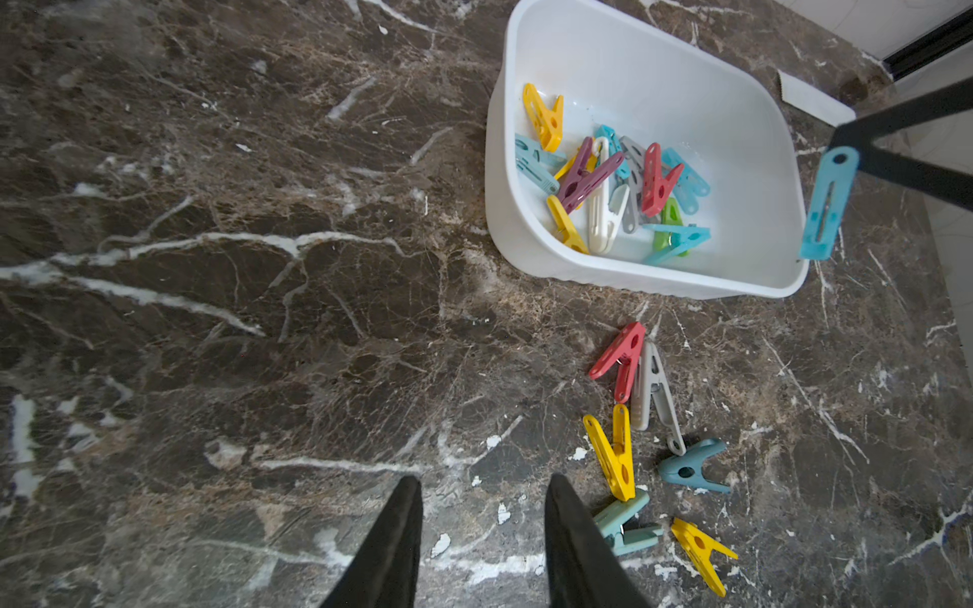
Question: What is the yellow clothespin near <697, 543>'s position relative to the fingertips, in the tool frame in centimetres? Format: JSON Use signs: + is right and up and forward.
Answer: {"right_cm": 15.2, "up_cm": -16.1, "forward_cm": 8.0}

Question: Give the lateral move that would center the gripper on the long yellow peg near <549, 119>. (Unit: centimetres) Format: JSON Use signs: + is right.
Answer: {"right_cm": 4.7}

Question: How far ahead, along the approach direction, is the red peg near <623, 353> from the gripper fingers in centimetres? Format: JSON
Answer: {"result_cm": 13.7}

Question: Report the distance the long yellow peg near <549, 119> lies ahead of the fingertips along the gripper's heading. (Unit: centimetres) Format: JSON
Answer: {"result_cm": 20.4}

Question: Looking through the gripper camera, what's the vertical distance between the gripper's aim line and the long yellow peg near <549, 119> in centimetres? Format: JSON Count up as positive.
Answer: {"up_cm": 8.8}

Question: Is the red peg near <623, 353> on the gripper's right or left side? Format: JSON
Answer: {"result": "right"}

